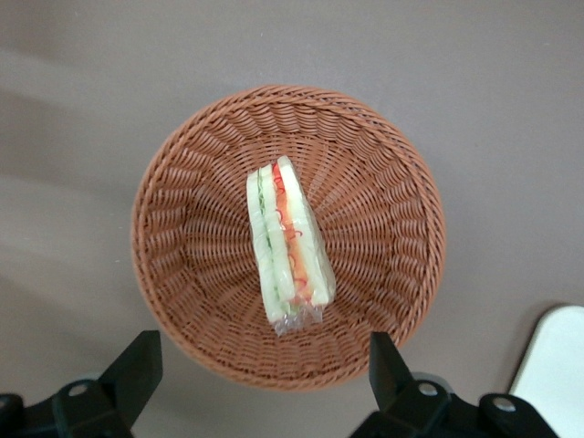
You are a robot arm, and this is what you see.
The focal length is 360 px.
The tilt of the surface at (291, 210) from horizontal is 38°.
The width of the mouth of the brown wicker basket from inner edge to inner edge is 0.273 metres.
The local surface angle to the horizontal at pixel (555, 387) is 0°.
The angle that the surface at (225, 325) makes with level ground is 57°.
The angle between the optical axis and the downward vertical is 10°.
